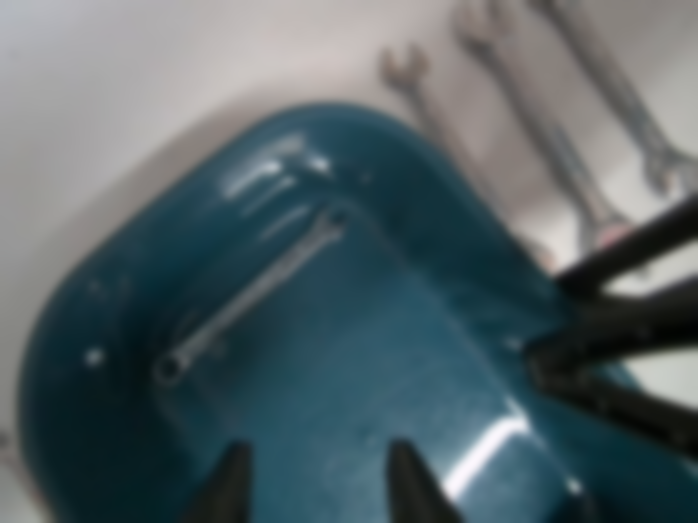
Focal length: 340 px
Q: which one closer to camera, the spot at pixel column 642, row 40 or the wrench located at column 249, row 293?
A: wrench located at column 249, row 293
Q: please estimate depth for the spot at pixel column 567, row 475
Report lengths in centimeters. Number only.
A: 17.4
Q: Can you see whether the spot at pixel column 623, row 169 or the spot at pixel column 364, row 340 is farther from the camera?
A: spot at pixel column 623, row 169
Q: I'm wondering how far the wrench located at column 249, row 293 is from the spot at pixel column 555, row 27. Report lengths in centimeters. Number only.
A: 22.5
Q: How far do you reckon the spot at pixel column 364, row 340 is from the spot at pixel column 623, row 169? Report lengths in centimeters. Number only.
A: 16.9
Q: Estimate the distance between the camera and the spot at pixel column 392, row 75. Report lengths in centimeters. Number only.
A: 19.4
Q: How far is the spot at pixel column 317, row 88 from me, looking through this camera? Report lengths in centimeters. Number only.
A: 19.1
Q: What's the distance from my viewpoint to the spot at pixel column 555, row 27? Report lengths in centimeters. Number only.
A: 20.9
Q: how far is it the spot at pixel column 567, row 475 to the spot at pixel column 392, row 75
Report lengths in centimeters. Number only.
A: 21.1
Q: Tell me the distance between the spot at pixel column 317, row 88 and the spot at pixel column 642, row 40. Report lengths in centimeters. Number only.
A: 19.2
